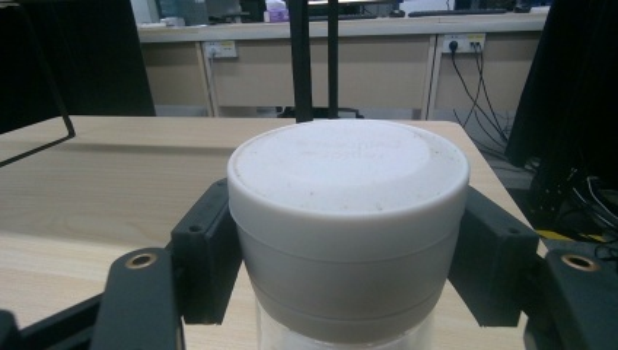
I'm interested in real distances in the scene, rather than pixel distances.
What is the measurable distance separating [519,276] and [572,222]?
5.066ft

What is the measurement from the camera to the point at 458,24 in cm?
129.5

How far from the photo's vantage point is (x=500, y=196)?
0.30 metres

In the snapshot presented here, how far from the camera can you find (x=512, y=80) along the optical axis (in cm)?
138.8

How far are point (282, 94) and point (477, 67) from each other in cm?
91.4

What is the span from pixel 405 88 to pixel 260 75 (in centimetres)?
71.7

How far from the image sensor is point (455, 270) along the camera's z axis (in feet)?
0.28

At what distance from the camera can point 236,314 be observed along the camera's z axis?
0.20m

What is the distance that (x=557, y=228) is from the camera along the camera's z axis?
1.23 m

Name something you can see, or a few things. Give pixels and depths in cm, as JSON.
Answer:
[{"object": "wide white cap", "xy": [349, 212], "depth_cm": 5.4}, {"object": "jar", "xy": [349, 241], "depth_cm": 5.5}]

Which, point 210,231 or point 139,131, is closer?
point 210,231

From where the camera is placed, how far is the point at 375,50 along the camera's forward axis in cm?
143.0

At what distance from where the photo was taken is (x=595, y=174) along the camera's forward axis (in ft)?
3.83

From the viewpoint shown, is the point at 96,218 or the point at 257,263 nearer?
the point at 257,263

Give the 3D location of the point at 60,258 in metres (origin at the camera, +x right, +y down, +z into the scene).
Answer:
(-0.204, 0.069, 0.258)

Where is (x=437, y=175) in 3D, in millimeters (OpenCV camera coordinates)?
(27, 0, 65)

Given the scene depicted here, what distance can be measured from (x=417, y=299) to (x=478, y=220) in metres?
0.02

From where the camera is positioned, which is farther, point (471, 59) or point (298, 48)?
point (471, 59)
